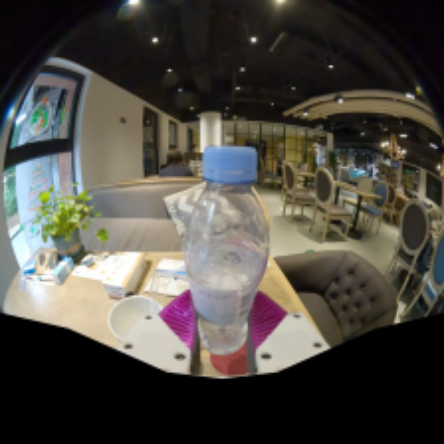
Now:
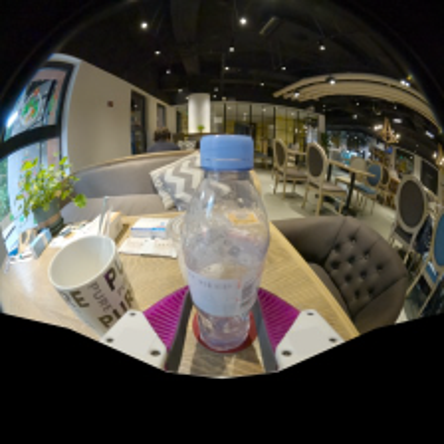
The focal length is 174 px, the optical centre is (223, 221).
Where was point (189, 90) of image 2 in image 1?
[200, 108]
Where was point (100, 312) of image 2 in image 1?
hidden
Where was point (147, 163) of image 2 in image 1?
[161, 188]
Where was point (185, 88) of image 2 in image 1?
[197, 106]
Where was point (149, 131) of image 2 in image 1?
[161, 148]
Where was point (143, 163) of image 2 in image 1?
[157, 188]
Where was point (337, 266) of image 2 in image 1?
[336, 297]
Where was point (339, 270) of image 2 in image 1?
[337, 300]
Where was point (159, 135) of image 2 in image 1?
[172, 158]
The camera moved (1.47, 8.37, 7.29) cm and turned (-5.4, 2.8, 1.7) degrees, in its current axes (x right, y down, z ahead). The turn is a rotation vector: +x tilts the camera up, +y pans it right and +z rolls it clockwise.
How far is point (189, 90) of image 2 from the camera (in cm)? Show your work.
Match in image 1: (200, 108)
Lens distortion: too large to triangulate
Estimated depth ≈ 401.3 cm
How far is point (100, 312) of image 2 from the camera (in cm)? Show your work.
Match in image 1: hidden, so can't triangulate
Estimated depth ≈ 10.9 cm
